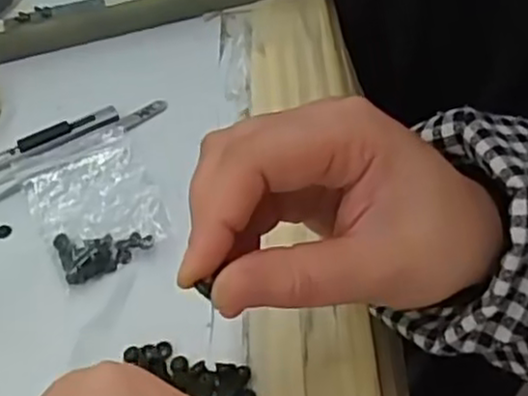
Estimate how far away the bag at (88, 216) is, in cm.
37.9
